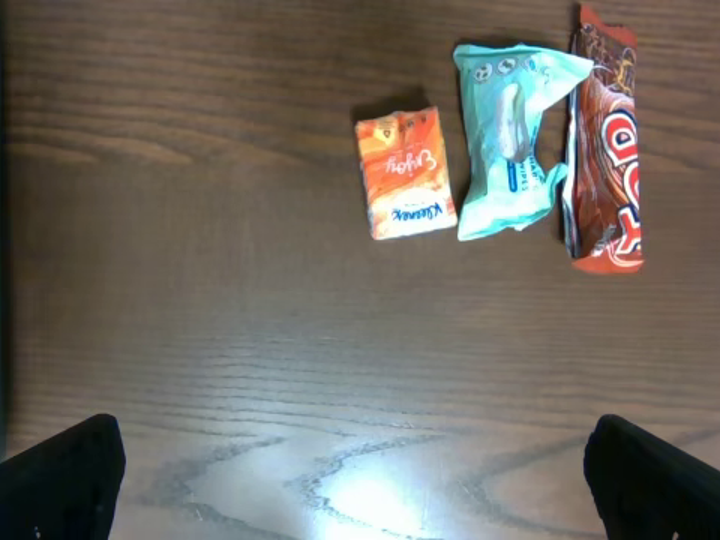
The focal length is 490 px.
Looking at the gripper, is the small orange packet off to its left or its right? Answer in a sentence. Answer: For alignment with the small orange packet, the direction of travel is right.
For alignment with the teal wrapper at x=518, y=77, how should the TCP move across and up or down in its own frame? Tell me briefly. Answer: You'd move 9.6 cm right and 4.9 cm up.
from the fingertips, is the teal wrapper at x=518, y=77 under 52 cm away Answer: Yep
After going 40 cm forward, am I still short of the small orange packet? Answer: Nope
